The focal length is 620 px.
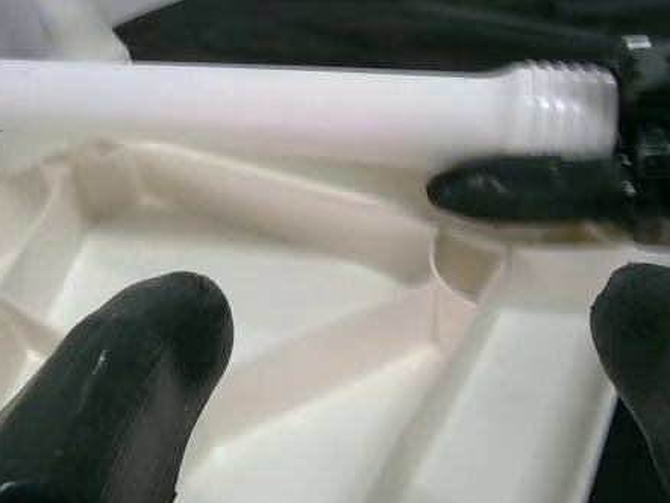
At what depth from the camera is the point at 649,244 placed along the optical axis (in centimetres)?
22.0

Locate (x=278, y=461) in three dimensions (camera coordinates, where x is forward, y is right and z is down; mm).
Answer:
(187, -17, 64)

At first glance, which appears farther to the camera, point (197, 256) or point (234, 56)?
point (234, 56)

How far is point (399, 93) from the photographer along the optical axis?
21.9cm

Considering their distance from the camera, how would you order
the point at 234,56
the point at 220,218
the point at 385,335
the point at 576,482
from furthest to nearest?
the point at 234,56, the point at 220,218, the point at 385,335, the point at 576,482

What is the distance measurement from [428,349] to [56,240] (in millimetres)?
169

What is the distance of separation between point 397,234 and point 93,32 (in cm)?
20.3

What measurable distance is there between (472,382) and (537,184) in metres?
0.07

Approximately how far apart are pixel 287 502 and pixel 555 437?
81 mm

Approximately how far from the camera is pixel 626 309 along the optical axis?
8.8cm

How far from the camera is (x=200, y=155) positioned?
28.9 cm

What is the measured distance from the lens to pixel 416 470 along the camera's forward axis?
0.18 meters

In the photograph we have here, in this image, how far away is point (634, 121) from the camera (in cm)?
20.5

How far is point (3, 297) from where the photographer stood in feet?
0.77

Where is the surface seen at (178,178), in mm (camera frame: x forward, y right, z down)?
(298, -75, -35)

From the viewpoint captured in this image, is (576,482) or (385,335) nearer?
(576,482)

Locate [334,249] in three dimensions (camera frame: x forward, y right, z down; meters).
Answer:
(0.269, 0.000, -0.001)

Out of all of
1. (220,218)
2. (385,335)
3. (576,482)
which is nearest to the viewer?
(576,482)

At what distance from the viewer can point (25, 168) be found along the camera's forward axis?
0.941 ft

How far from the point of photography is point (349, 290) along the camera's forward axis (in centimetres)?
24.8

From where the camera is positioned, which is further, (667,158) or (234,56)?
(234,56)
